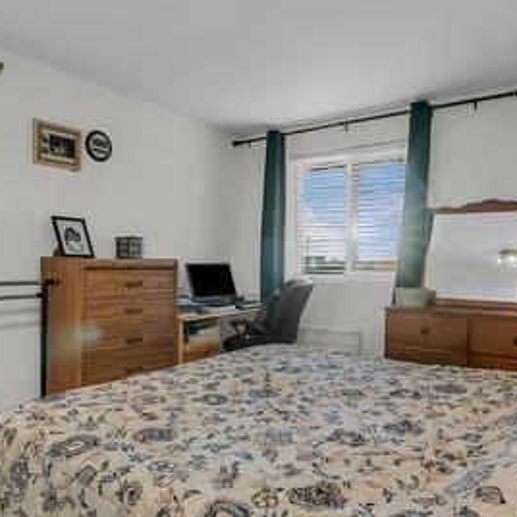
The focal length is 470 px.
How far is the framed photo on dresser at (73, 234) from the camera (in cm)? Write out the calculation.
Edges: (52, 216), (94, 256)
Actual span ≈ 40.0 cm
Span in pixels = √((94 - 52)² + (256 - 216)²) = 58 px
Distance = focal length × actual span / span in pixels = 470 × 40.0 / 58 = 324.1 cm
